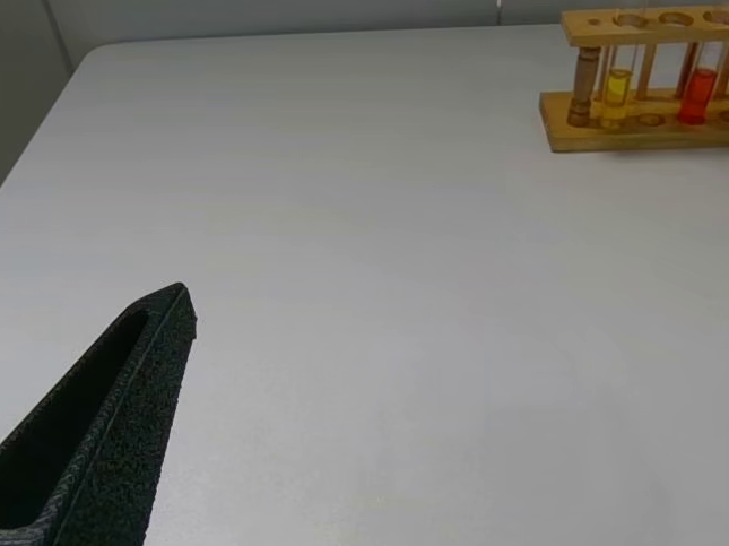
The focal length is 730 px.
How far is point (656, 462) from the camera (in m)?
0.337
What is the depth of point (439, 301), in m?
0.416
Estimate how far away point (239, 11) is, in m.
0.671
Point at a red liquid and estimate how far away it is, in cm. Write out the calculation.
Pixel: (701, 80)
Edge pixels: (689, 123), (705, 68)
Size in the image = √((705 − 689)² + (123 − 68)²) = 57 px
Actual size ≈ 3.8 cm
Depth = focal length × actual size / size in the image = 730 × 3.8 / 57 = 48.7 cm
